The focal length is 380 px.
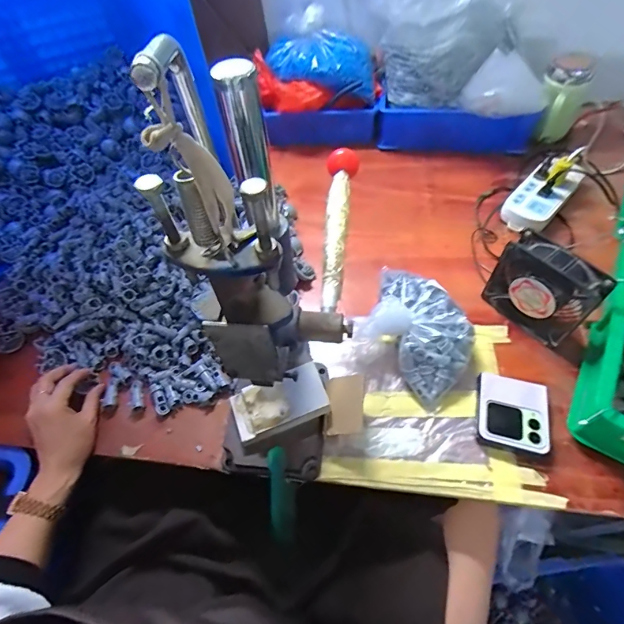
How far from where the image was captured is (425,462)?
1.456ft

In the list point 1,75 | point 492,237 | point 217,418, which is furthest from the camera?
point 1,75

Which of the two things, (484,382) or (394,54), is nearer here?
(484,382)

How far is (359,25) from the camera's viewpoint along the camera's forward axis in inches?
33.11

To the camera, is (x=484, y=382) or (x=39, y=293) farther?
(x=39, y=293)

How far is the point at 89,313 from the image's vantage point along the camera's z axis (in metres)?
0.568

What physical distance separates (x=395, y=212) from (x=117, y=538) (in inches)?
25.74

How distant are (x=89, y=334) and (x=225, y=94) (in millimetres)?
462

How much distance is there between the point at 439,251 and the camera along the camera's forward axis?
646 mm

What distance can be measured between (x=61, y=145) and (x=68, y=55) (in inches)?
11.88

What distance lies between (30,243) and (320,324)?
616 mm

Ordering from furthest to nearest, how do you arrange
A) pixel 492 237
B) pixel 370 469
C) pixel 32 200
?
pixel 32 200
pixel 492 237
pixel 370 469

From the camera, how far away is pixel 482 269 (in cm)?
61.8

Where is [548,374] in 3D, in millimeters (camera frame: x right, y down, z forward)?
(305, 81, 492)

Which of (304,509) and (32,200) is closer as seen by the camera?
(304,509)

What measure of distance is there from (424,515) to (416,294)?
0.902 feet

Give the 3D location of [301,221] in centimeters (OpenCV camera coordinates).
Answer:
(-2.0, -16.7, 70.2)

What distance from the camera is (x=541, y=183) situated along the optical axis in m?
0.676

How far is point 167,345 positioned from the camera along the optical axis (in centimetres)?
54.6

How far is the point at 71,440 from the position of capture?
18.70 inches

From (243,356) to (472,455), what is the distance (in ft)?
1.004

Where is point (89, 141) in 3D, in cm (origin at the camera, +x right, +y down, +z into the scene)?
(-44.5, -34.0, 76.1)

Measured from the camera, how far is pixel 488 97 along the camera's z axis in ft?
2.271
